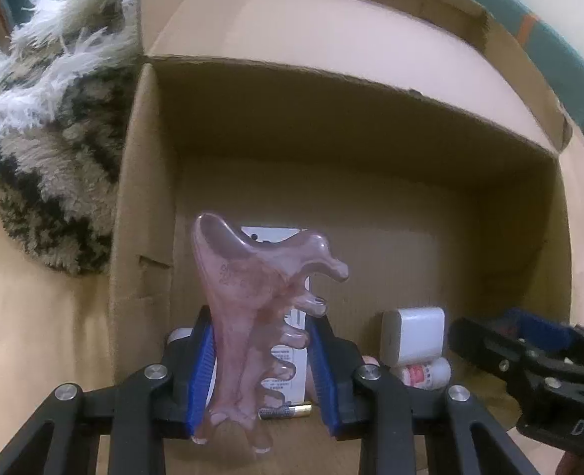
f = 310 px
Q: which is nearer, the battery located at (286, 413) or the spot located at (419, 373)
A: battery
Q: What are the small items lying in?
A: An open cardboard box
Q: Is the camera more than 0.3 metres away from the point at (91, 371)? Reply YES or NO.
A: NO.
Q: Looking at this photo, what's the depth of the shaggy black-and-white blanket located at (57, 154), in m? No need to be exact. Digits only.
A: 0.14
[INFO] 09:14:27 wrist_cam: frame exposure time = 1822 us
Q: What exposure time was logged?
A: The logged exposure time was 1822 us.
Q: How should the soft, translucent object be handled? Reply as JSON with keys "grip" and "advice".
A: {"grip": "gentle", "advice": "Hold it by its thicker body and avoid pulling on the thin prongs."}
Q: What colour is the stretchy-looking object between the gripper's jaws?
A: Translucent pink
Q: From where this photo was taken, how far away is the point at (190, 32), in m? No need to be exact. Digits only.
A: 0.12
